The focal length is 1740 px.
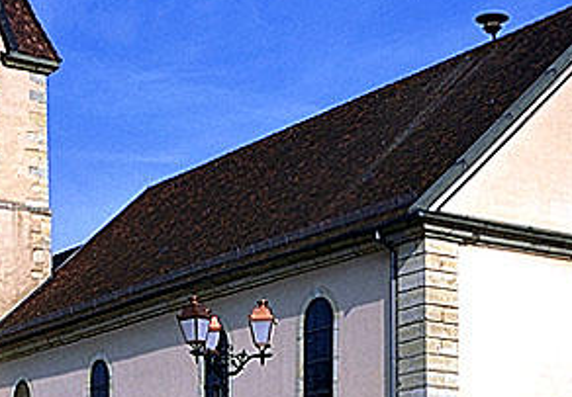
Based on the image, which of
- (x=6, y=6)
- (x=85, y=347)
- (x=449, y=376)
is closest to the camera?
(x=449, y=376)

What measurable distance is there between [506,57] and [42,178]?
17.4m

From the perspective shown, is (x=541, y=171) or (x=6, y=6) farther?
(x=6, y=6)

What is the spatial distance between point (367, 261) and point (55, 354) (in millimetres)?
12515

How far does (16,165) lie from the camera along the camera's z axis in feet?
147

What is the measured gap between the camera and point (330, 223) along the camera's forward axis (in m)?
29.1

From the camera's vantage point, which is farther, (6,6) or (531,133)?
(6,6)

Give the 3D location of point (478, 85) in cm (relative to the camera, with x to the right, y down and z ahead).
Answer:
(346, -204, 3111)

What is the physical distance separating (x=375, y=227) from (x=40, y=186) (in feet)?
62.9

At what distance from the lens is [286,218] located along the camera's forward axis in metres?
31.8

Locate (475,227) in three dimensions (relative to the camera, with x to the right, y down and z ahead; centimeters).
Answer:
(299, 46, 2739)

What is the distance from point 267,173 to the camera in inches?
1432

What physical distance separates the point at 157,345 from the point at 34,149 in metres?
12.3

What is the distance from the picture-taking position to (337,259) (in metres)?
29.2

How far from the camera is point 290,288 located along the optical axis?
30465mm

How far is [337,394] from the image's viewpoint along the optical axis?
94.8 ft

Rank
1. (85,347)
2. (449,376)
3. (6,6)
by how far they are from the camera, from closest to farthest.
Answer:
1. (449,376)
2. (85,347)
3. (6,6)

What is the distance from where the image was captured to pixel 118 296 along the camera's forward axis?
3536 centimetres

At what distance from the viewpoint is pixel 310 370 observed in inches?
1174

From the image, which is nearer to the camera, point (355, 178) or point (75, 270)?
point (355, 178)

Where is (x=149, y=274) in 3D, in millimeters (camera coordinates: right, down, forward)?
(-2769, 1555, 35406)

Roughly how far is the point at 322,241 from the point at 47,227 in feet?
56.5

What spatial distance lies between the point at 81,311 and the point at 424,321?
39.6 feet
